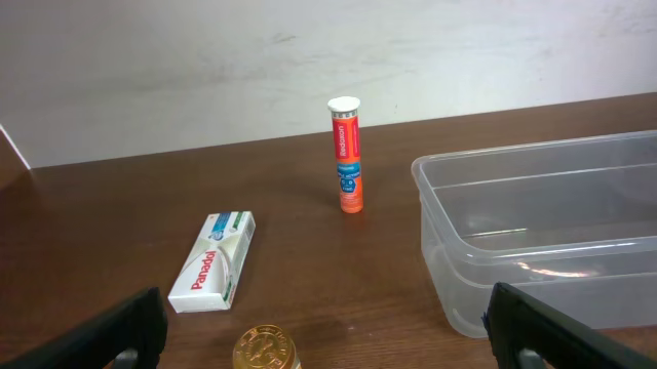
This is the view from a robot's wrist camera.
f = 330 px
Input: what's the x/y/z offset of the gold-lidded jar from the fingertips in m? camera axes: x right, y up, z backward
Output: (-0.040, -0.071, -0.115)
